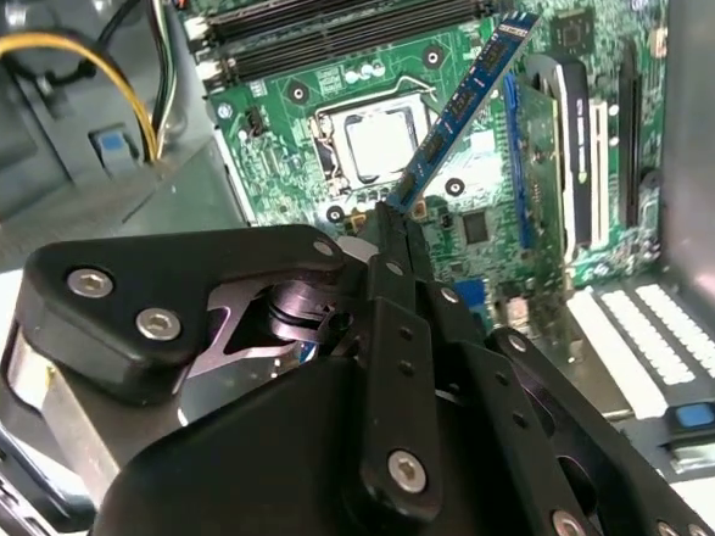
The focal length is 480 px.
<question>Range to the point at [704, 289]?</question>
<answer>273 mm.</answer>
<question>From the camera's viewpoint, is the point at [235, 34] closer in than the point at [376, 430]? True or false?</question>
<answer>False.</answer>
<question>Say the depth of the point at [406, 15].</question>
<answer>242 mm.</answer>
